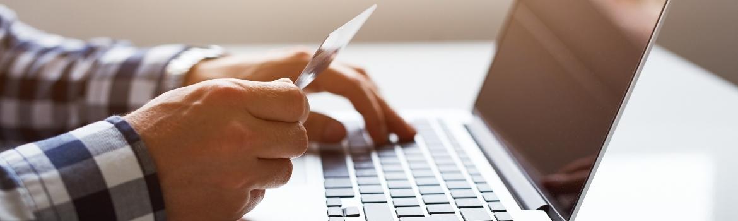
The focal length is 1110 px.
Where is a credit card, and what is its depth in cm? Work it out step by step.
Position in the image: (332, 48)
Endpoints: (298, 86), (374, 4)
Apparent span = sqrt((374 - 298)^2 + (86 - 4)^2) = 112 px
Real span ≈ 7.4 cm
Depth = focal length * real span / apparent span = 1110 * 7.4 / 112 = 73.3 cm
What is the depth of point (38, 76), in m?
0.948
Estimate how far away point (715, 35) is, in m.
1.113
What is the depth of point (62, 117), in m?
0.938
